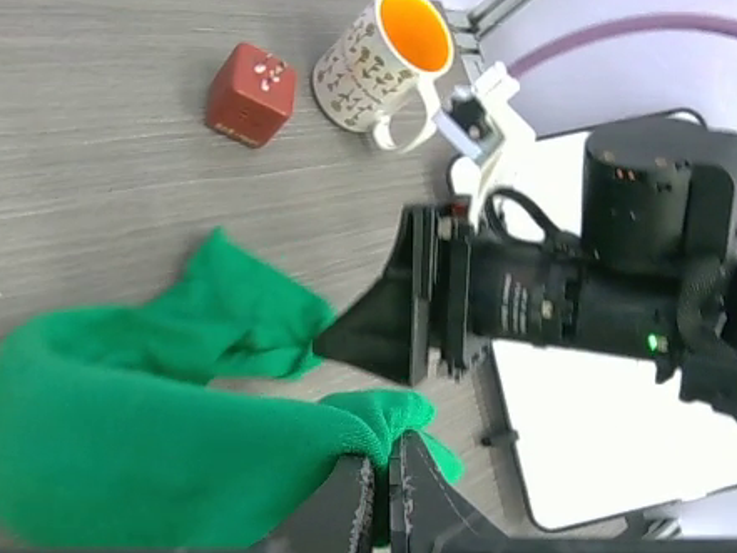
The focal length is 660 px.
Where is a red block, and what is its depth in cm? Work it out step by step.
Location: (254, 86)
Edges: (232, 138), (273, 56)
Size in pixels = sqrt((273 - 232)^2 + (138 - 56)^2) = 92 px
Real size: about 7.8 cm
Distance = focal length * real size / size in pixels = 660 * 7.8 / 92 = 56.0 cm
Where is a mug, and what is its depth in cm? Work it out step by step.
Location: (391, 55)
Edges: (346, 129), (444, 19)
Size in pixels = sqrt((444 - 346)^2 + (129 - 19)^2) = 147 px
Real size: about 13.7 cm
Distance = focal length * real size / size in pixels = 660 * 13.7 / 147 = 61.5 cm
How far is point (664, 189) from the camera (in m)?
0.275
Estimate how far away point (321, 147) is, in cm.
64.8
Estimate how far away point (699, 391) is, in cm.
30.2
